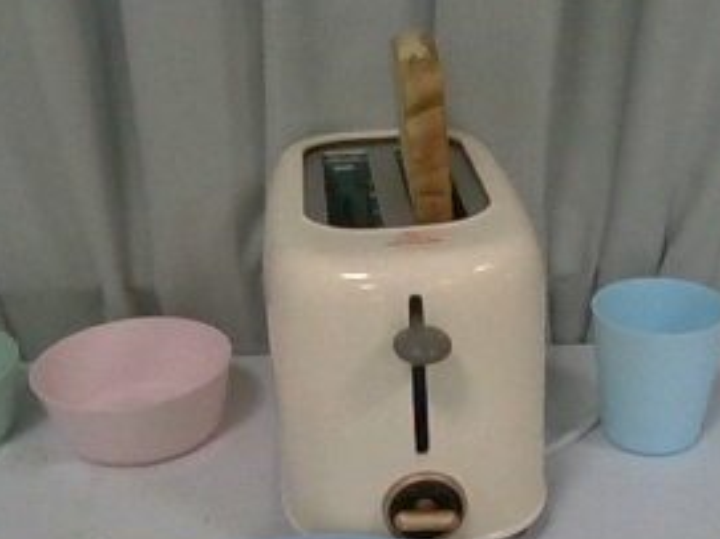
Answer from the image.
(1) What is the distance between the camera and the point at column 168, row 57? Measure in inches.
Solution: 24.9 inches or so.
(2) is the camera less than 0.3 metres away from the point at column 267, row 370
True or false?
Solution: false
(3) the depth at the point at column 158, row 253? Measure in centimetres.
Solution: Maybe 69.4 centimetres.
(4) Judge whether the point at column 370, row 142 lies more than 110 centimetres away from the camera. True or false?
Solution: false
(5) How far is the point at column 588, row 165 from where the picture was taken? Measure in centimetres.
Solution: It's roughly 66.3 centimetres from the lens.
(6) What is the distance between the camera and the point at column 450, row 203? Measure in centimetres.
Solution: 52.4 centimetres or so.
